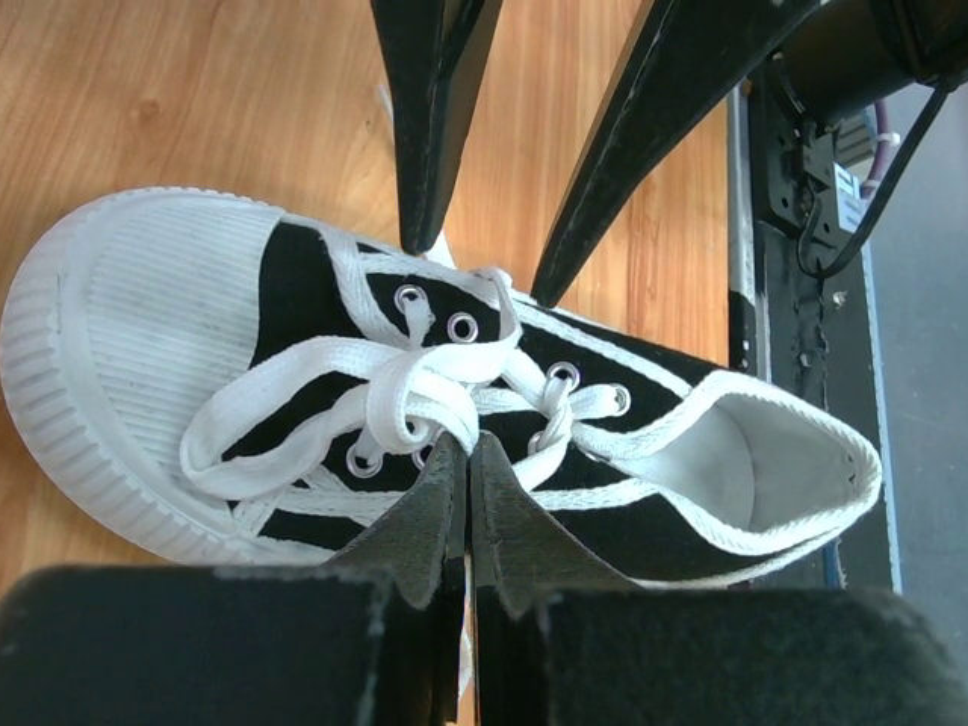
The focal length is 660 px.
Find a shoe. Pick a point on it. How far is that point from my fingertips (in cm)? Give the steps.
Where the fingertips would meet: at (470, 446), depth: about 14.9 cm
Shoe: at (198, 371), depth: about 14.4 cm
Ahead = object depth - fingertip depth = 14.4 - 14.9 = -0.5 cm
Right of the fingertips: about -6.0 cm
Down from the fingertips: about -1.7 cm
Distance = sqrt(ahead^2 + right^2 + down^2) = sqrt((-0.5)^2 + (-6.0)^2 + (-1.7)^2) = 6.3 cm
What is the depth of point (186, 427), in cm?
14.0
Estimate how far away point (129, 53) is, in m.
0.19
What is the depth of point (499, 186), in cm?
25.8
